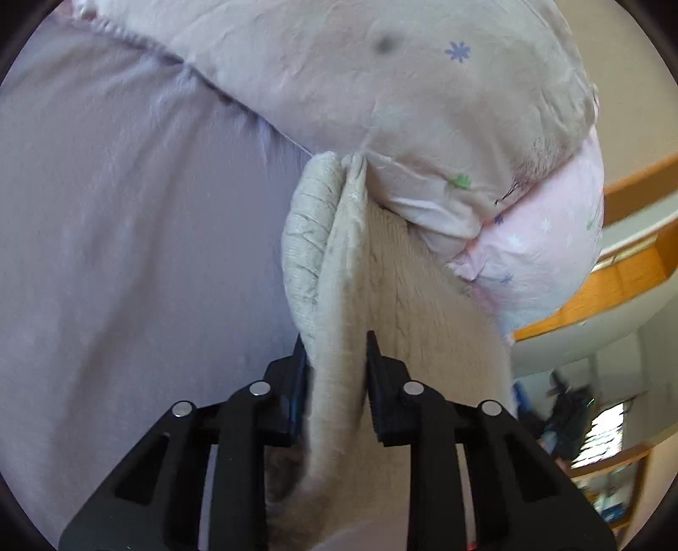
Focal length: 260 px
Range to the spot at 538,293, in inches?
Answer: 16
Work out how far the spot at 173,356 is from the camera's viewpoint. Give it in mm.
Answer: 82
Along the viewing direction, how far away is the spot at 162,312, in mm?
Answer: 85
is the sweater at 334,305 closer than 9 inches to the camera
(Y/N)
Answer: Y.
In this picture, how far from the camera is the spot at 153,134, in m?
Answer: 0.10
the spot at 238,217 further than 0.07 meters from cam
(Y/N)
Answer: Y.
